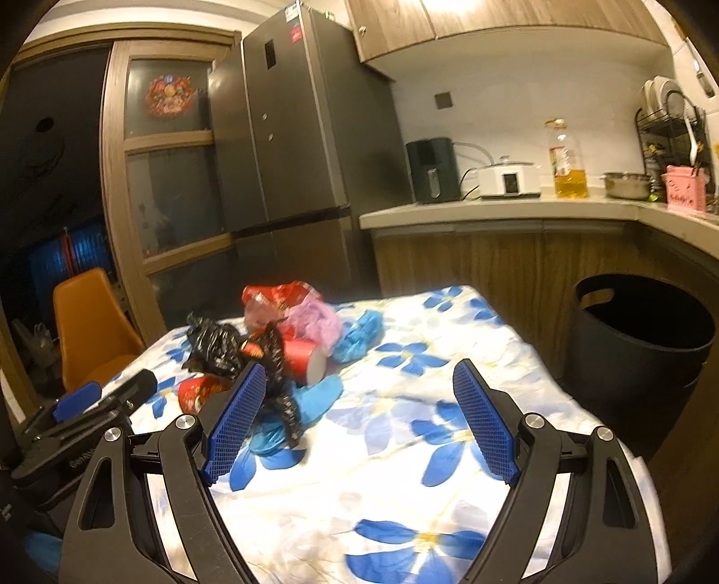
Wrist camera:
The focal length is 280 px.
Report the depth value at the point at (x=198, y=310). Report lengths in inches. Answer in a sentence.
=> Looking through the camera, the point at (x=198, y=310) is about 48.9 in away.
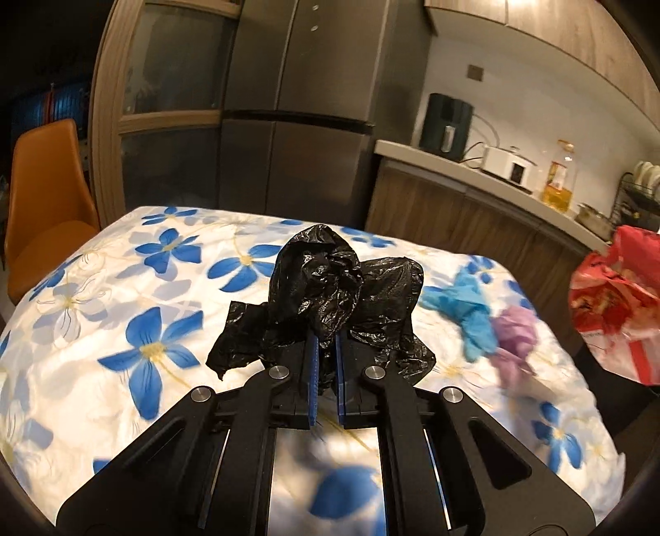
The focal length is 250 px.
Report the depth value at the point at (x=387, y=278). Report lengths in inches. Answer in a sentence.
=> Looking through the camera, the point at (x=387, y=278) is about 4.6 in away.
